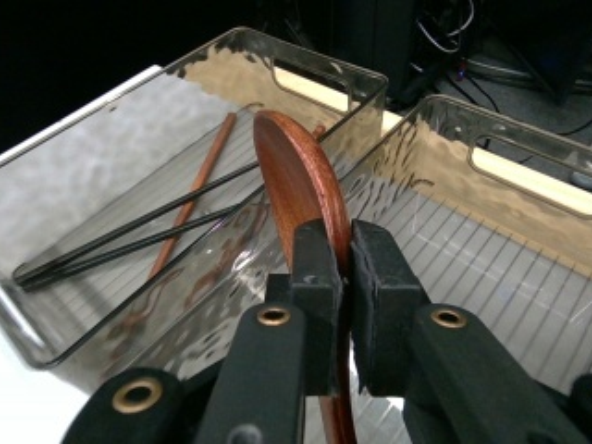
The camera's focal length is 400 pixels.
(1) As seen in the photo, which lies farther from the camera: pixel (428,232) or pixel (568,121)? Reply in plain English.
Solution: My answer is pixel (568,121).
(2) As seen in the photo, which lies farther from the camera: pixel (243,102) or pixel (507,86)? Reply in plain English.
Solution: My answer is pixel (507,86).
(3) As seen in the photo, which lies farther from the camera: pixel (448,237) or pixel (152,26)? Reply in plain English.
Solution: My answer is pixel (152,26).
(4) What's the camera depth reading for pixel (19,422) (inches)? Reply in plain English.
Solution: It's about 8.9 inches away.
